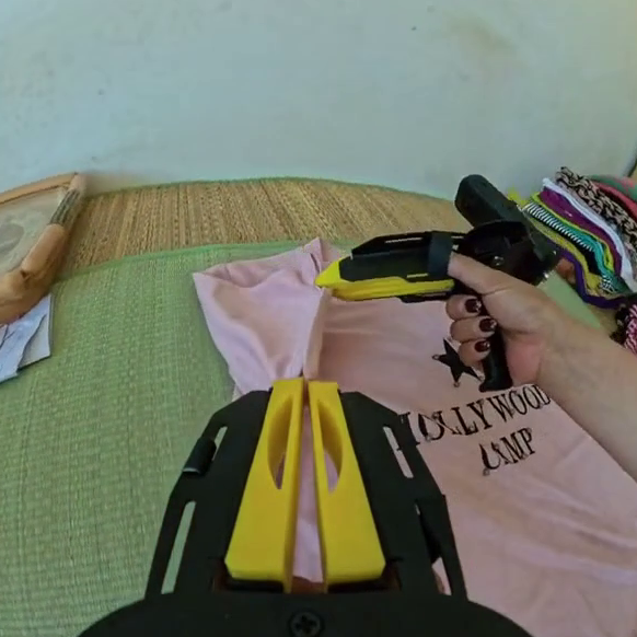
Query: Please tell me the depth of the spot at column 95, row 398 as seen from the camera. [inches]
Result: Approximately 10.8 inches.
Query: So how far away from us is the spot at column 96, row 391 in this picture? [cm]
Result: About 28.3 centimetres from the camera.
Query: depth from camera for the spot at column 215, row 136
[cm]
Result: Looks like 64.7 centimetres.
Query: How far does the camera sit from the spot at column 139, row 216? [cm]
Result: 55.6 centimetres, roughly.
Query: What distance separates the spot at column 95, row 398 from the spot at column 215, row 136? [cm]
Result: Straight line: 63.1 centimetres.
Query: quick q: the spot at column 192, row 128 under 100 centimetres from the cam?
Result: Yes.
